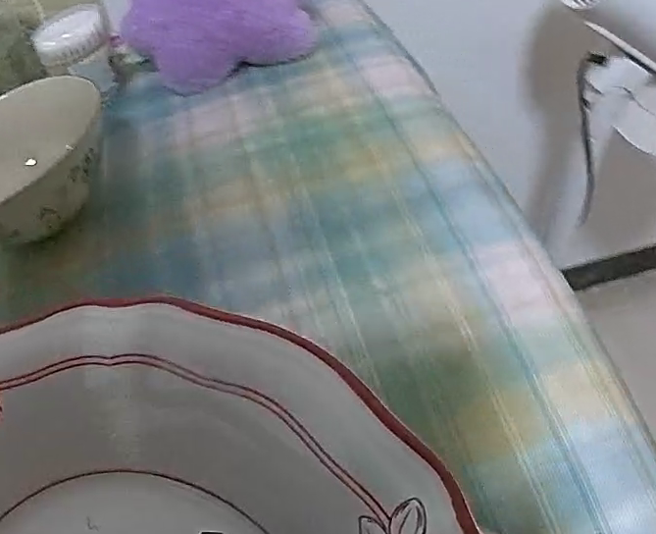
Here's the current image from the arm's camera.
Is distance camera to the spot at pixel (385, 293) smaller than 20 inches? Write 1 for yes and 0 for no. 1
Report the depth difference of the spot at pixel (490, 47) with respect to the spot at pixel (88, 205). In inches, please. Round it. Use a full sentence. The depth of the spot at pixel (490, 47) exceeds that of the spot at pixel (88, 205) by 11 inches.
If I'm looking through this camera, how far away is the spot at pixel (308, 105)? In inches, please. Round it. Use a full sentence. The camera is separated from the spot at pixel (308, 105) by 16 inches.
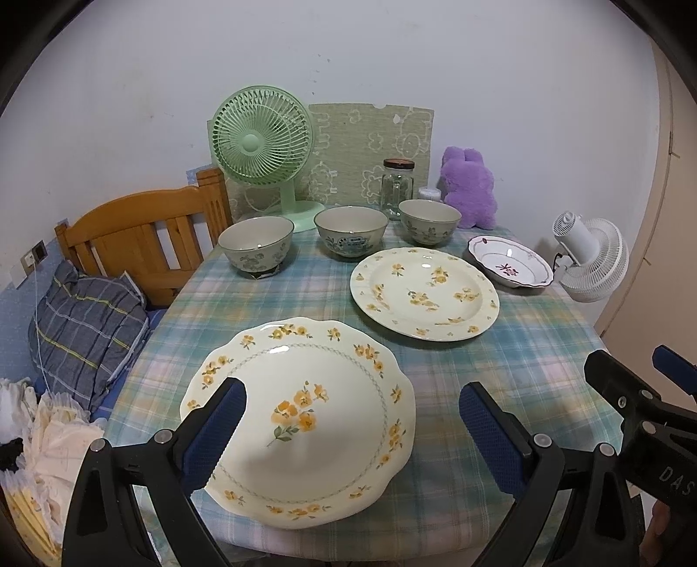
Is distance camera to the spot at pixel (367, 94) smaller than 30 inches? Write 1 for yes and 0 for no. 1
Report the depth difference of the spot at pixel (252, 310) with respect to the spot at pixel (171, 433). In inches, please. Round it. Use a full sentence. The depth of the spot at pixel (252, 310) exceeds that of the spot at pixel (171, 433) by 12 inches.
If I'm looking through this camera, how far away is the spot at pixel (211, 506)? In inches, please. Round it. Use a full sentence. The camera is separated from the spot at pixel (211, 506) by 6 inches.
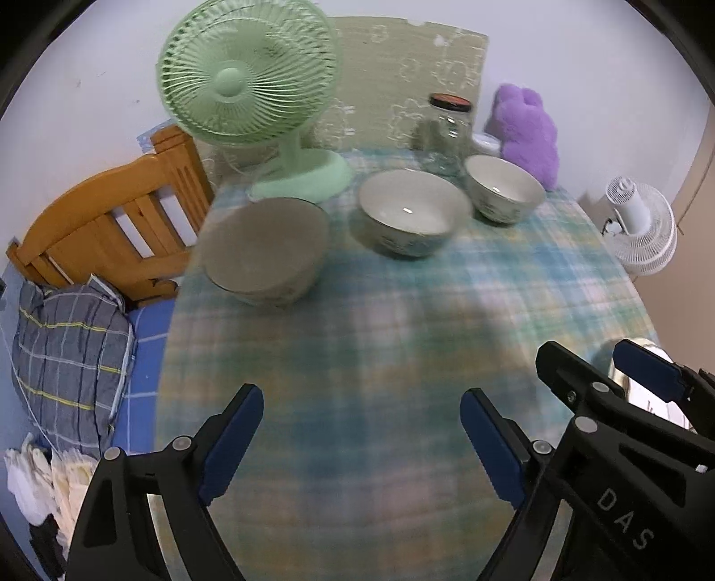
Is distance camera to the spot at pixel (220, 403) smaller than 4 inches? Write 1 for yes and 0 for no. 0
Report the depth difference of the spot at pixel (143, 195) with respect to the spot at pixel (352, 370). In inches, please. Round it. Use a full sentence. The depth of the spot at pixel (143, 195) exceeds that of the spot at pixel (352, 370) by 7 inches.
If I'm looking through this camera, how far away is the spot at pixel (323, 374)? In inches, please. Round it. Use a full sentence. The camera is separated from the spot at pixel (323, 374) by 10 inches.
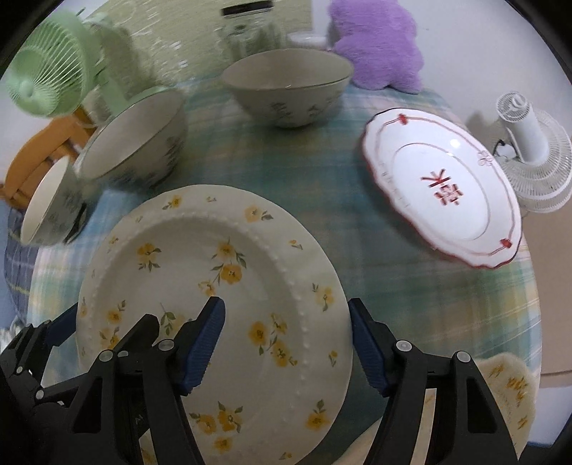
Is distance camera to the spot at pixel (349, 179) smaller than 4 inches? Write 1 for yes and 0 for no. 0
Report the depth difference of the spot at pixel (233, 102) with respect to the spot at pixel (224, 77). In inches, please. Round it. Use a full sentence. The depth of the spot at pixel (233, 102) exceeds that of the spot at pixel (224, 77) by 4 inches.
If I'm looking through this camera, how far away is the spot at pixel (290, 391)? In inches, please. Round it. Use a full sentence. The camera is separated from the spot at pixel (290, 391) by 4 inches.
